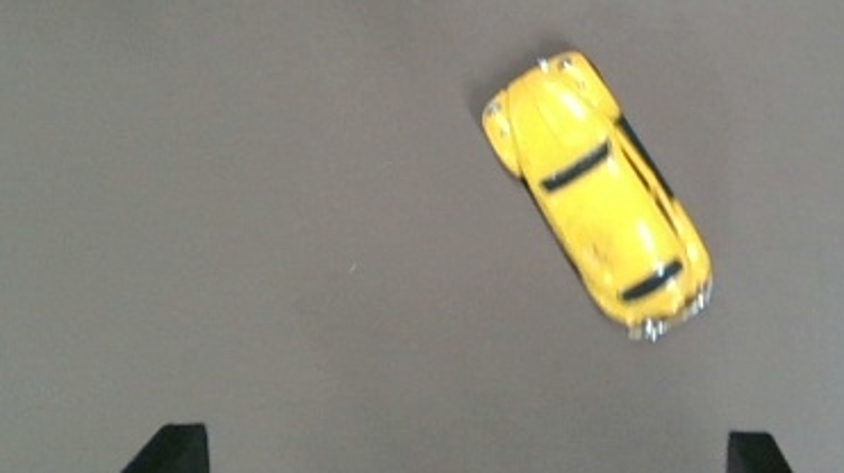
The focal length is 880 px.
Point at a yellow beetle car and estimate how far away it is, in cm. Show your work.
Position in the image: (556, 126)
Edges: (521, 75), (684, 319)
Apparent size = √((684 - 521)² + (319 - 75)²) = 293 px
Real size ≈ 10.9 cm
Distance from the camera = focal length · real size / apparent size = 880 · 10.9 / 293 = 32.7 cm
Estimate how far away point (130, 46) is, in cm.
34.6
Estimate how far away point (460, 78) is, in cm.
34.2
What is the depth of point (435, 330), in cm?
35.3
